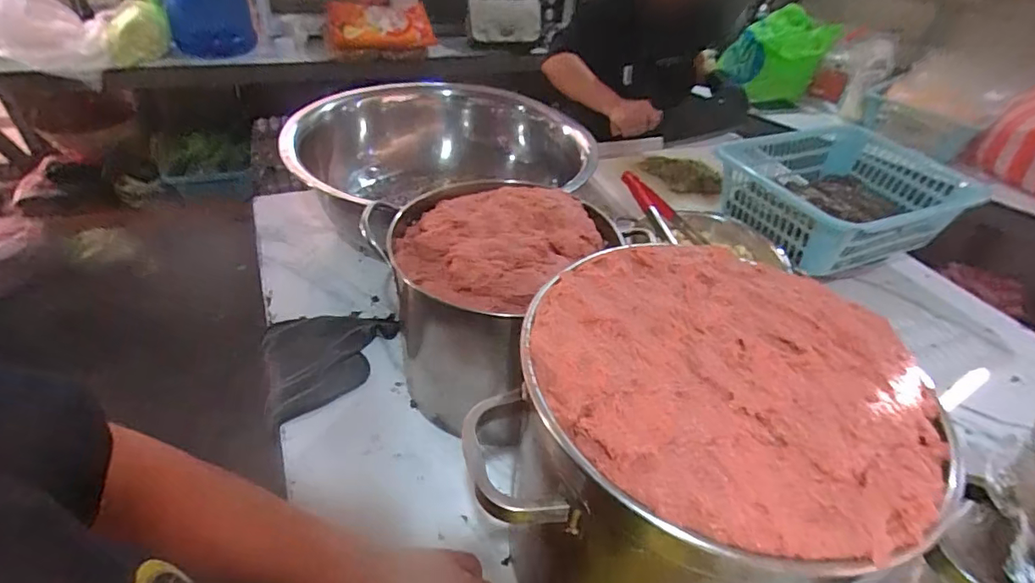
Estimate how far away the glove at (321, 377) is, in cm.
75.5
